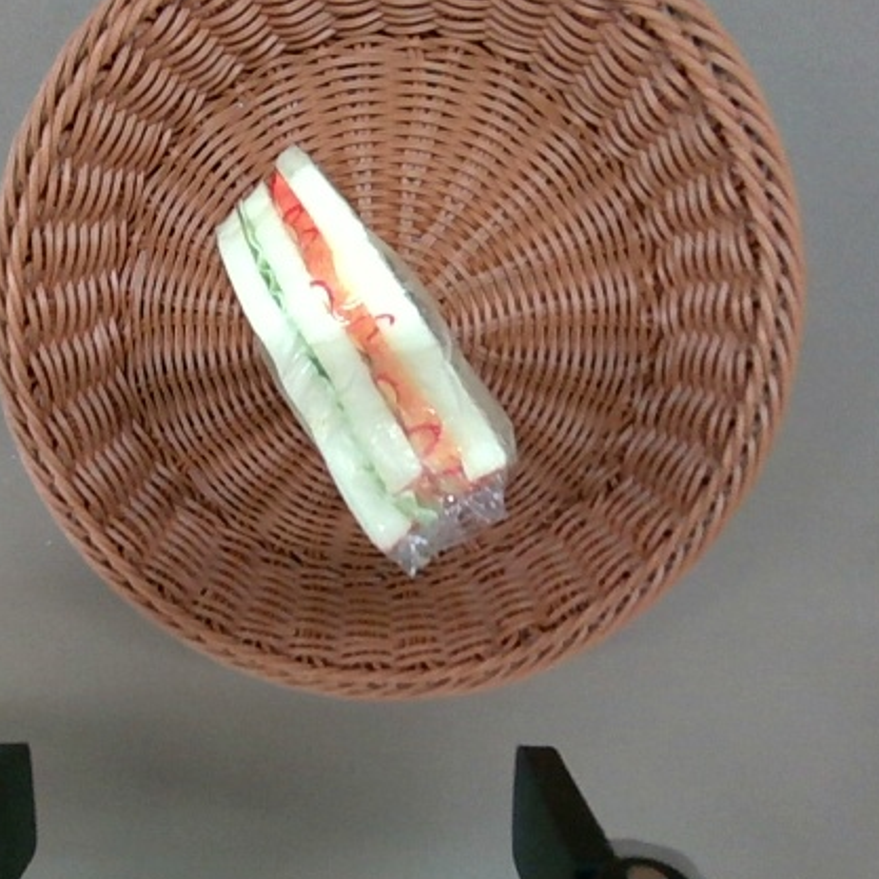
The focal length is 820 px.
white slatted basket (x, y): Can't see any white slatted basket
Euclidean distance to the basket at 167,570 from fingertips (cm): 18.8
